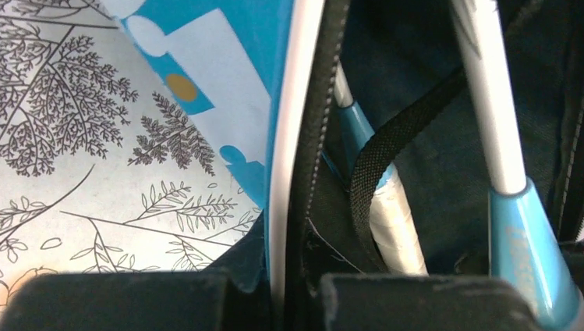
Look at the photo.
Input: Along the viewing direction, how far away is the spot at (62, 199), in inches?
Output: It's 5.3 inches away.
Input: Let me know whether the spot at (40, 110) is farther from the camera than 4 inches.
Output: yes
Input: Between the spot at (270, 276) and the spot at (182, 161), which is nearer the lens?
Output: Closer: the spot at (270, 276)
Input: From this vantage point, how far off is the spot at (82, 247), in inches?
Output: I'd estimate 5.5 inches.
